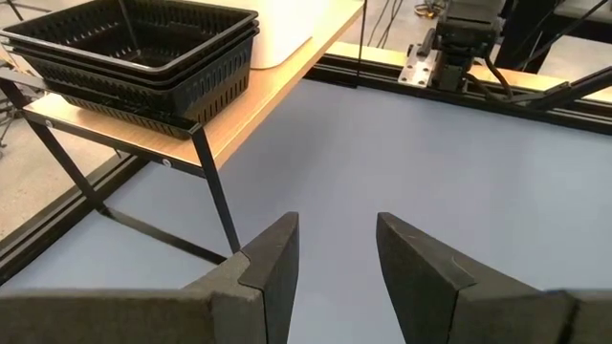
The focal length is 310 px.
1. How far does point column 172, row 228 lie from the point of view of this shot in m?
Approximately 0.360 m
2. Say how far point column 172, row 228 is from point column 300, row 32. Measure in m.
Approximately 0.266 m
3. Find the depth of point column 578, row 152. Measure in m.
Approximately 0.448 m
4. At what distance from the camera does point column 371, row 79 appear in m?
Approximately 0.575 m
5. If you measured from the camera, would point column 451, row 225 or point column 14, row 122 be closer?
Point column 451, row 225
